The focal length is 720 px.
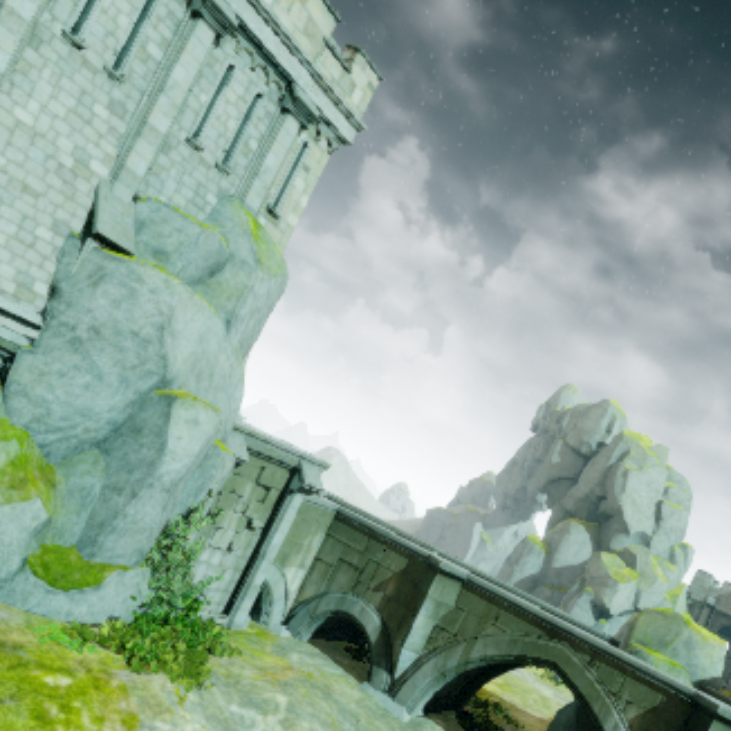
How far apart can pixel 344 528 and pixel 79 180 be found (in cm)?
1386

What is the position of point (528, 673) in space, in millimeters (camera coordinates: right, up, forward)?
(8984, -17145, 36856)

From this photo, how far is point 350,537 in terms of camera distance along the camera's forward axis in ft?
83.2

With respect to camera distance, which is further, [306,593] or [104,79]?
[306,593]

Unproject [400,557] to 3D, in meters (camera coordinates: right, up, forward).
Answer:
(1.25, -6.64, 23.94)

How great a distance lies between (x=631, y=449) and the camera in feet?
178

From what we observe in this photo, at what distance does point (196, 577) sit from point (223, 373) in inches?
267

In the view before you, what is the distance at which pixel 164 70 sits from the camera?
18105 millimetres

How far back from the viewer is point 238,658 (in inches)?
814

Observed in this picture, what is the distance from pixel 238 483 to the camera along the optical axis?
21947mm

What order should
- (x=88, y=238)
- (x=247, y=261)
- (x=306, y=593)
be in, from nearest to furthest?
1. (x=88, y=238)
2. (x=247, y=261)
3. (x=306, y=593)

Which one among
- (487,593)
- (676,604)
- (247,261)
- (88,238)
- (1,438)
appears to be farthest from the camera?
(676,604)

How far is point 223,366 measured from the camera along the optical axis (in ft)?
62.6

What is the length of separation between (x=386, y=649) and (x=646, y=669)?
28.1 feet

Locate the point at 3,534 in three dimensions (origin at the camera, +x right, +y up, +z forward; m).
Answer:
(-7.08, -3.52, 15.26)

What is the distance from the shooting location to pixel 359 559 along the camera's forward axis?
2479 centimetres

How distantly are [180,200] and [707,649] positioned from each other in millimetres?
19991

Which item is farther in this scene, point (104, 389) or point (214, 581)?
point (214, 581)

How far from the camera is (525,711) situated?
1105 inches

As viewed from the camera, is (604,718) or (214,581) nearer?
(604,718)

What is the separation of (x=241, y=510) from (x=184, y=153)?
9974mm

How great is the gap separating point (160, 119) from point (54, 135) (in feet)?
7.74

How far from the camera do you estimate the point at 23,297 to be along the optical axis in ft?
54.8
